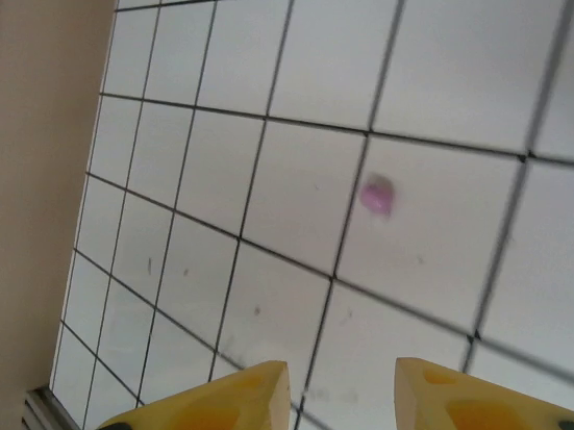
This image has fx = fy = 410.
Input: Is the white tile at column 306, row 170 on the gripper's right or left side? Tell me briefly.
Output: Easy: left.
Input: 99 millimeters forward along the gripper axis — would that still leave it short of the white tile at column 306, row 170? Answer yes or no.
Output: Yes.
